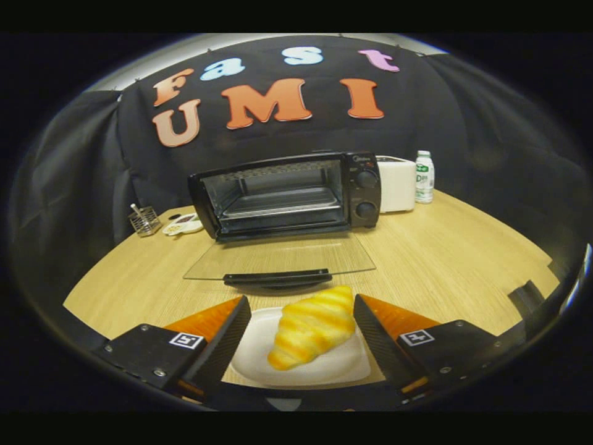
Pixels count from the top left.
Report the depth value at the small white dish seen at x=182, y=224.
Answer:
About 0.487 metres
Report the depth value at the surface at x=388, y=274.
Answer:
About 0.252 metres
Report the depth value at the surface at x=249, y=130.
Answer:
About 0.757 metres
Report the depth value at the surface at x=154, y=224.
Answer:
About 0.477 metres
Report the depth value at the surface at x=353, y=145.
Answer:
About 0.828 metres
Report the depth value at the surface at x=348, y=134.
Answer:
About 0.789 metres
